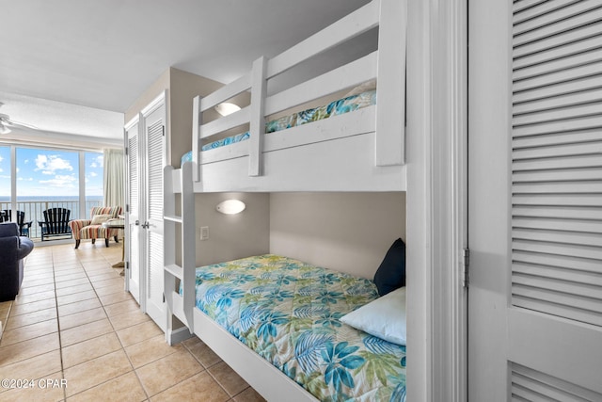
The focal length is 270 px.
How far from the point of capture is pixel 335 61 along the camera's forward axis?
7.50 ft

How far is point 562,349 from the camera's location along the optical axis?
62 cm

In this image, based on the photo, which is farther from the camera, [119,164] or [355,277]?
[119,164]

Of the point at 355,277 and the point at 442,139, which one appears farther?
the point at 355,277

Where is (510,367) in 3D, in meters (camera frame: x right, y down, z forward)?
(0.54, 0.43, 0.70)

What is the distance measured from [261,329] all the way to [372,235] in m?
1.24

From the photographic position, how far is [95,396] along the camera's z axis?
170cm

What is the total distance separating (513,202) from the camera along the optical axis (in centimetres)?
69

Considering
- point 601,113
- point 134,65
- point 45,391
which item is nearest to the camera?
point 601,113

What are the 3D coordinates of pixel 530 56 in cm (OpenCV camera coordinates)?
(56, -35, 66)

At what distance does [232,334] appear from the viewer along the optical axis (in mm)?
1594

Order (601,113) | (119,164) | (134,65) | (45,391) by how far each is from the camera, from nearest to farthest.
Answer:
(601,113) → (45,391) → (134,65) → (119,164)

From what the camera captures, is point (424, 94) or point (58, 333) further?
point (58, 333)

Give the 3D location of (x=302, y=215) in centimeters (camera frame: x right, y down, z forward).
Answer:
(1, 15, 286)

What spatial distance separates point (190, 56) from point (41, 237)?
6861 millimetres

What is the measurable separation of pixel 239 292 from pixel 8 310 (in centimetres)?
296

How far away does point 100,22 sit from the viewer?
70.2 inches

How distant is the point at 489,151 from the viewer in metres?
0.71

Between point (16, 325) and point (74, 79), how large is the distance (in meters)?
2.43

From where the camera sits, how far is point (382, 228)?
221 cm

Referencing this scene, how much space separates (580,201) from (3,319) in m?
4.29

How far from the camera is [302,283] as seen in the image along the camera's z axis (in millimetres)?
2074

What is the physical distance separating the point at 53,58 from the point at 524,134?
10.6 feet
